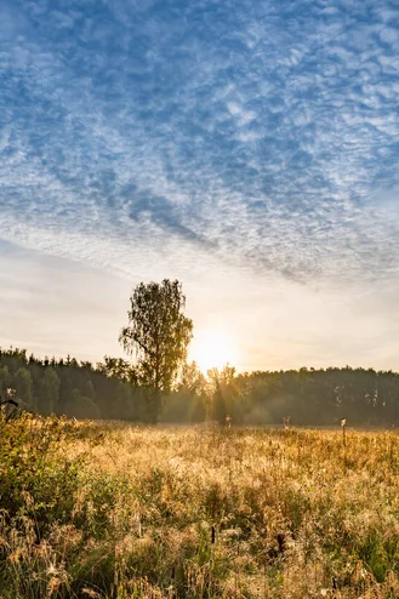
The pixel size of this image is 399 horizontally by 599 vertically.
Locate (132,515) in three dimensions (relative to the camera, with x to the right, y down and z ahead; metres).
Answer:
(-0.71, 2.32, 5.00)

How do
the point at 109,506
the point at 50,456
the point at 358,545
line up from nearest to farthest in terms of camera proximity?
the point at 358,545 < the point at 109,506 < the point at 50,456

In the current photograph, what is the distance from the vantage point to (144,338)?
126 feet

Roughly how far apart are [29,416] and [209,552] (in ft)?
16.2

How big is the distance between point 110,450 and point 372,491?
17.2 feet

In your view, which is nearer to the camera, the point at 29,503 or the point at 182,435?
the point at 29,503

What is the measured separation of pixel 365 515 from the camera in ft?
16.5

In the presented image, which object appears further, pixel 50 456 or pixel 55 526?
pixel 50 456

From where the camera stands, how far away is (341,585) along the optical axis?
3856 mm

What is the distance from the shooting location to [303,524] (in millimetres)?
4970

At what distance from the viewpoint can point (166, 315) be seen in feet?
126

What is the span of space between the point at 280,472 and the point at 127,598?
158 inches

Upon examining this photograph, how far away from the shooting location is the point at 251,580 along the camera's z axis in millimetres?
3785

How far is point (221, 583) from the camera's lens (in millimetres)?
3680

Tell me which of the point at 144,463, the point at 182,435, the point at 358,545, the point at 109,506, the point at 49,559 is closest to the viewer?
the point at 49,559

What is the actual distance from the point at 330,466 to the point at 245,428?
37.3 feet

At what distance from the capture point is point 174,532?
180 inches

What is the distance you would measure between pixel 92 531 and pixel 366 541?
279 centimetres

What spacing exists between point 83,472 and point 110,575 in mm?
2576

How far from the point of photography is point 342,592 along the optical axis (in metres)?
3.64

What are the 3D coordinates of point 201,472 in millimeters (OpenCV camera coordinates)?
(31, 2581, 7006)

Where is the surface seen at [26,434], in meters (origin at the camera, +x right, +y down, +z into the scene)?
(-2.55, 2.00, 6.84)

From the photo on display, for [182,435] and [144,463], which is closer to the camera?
[144,463]
